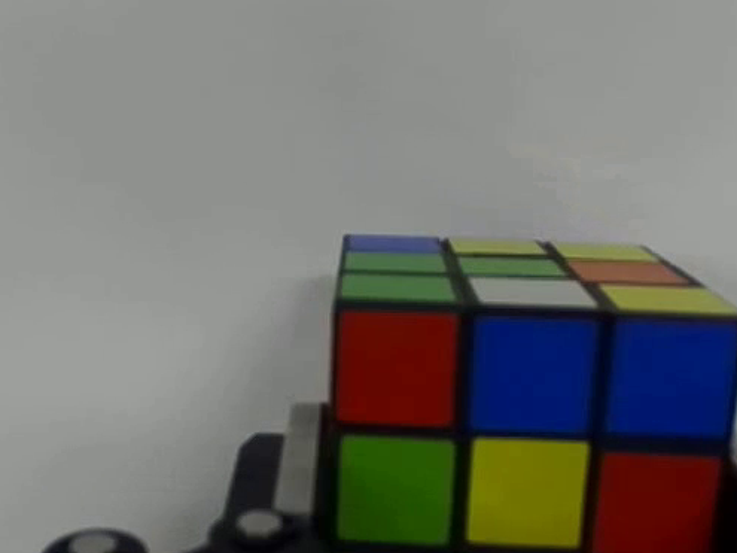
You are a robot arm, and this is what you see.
Find the depth of point (x=206, y=483). Give it in inches. Roughly is fine. Just the number.
Answer: 8
Range to point (x=594, y=330) (inches)? Roughly is fine. Just the number.
Answer: 6
Please tell me the depth of point (x=593, y=520) as seen from the camera. Give it in inches. Roughly is fine. Just the number.
Answer: 6
Who's closer to the camera, point (x=581, y=306) or point (x=308, y=45)?
Answer: point (x=581, y=306)
Give the depth of point (x=710, y=491) relative to the camera. Give it in inches. Roughly is fine. Just the number.
Answer: 6
How far does the camera sit from point (x=52, y=471) (inches)? Roughly is fine. Just the number.
Answer: 8
